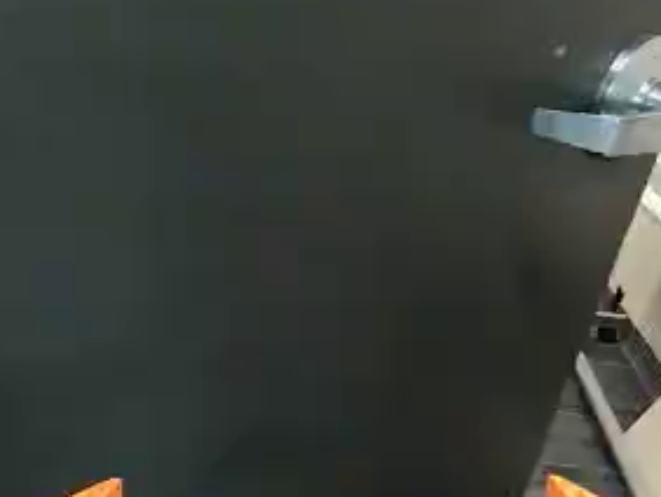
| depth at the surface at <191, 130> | 31.5 centimeters |
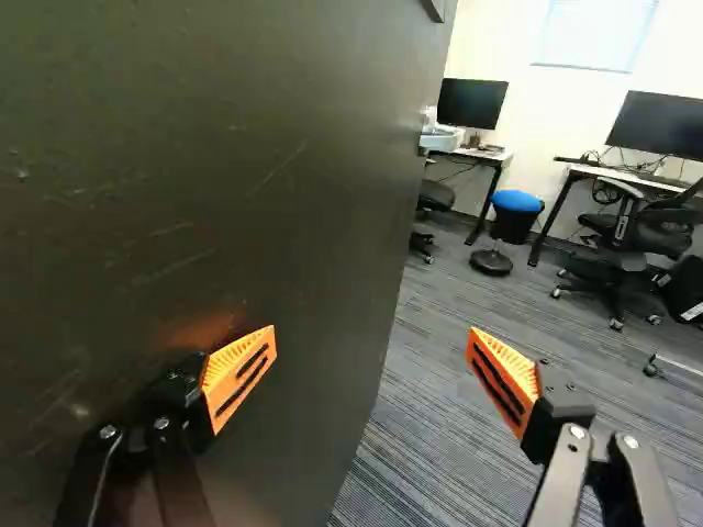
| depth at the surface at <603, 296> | 188.4 centimeters |
